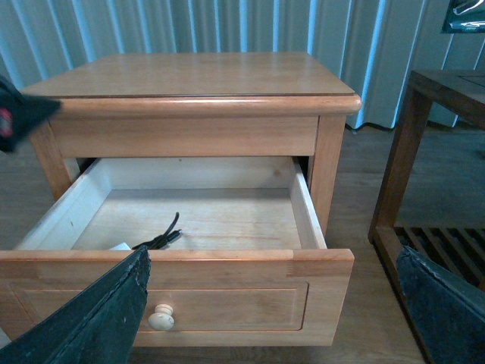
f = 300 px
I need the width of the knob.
It measures about 0.022 m.
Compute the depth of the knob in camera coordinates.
Maybe 0.291 m.
